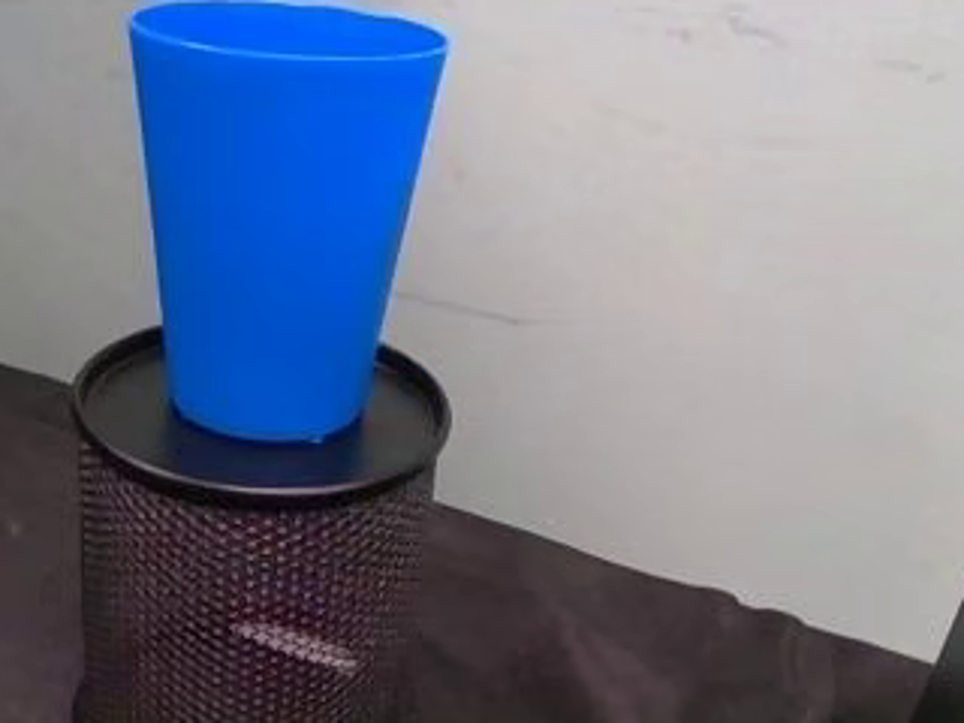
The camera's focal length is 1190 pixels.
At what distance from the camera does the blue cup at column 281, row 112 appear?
That's 20.8 cm.
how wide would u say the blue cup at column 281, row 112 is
About 5.0 cm across.
